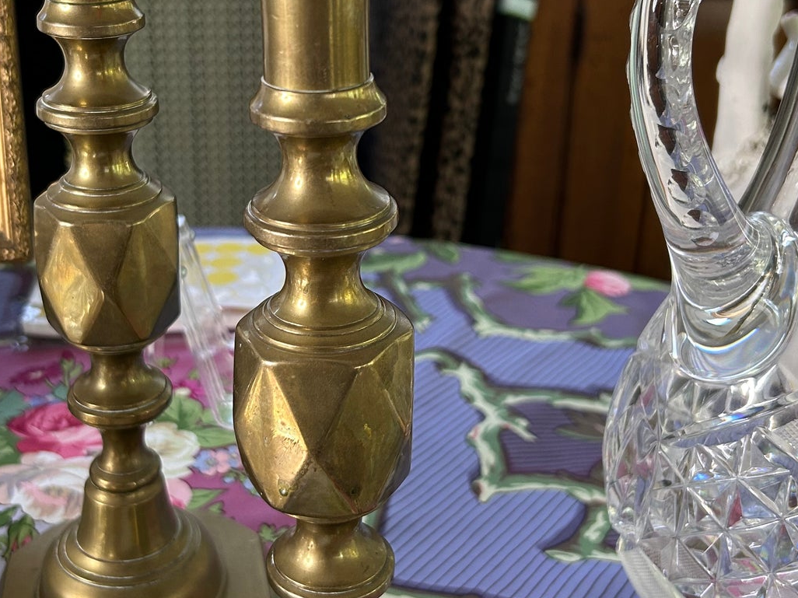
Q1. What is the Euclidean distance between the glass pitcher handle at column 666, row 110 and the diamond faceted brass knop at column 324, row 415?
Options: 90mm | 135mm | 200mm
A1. 135mm

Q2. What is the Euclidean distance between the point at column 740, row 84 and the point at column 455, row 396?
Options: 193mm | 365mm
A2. 193mm

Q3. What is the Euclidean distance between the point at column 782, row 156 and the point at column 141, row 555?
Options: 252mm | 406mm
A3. 252mm

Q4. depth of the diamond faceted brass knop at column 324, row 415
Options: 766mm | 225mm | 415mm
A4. 415mm

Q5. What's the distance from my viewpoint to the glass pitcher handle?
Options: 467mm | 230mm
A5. 467mm

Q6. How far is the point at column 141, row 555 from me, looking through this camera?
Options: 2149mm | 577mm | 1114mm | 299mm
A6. 577mm

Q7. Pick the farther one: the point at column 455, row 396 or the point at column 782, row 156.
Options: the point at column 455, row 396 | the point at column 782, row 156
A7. the point at column 455, row 396

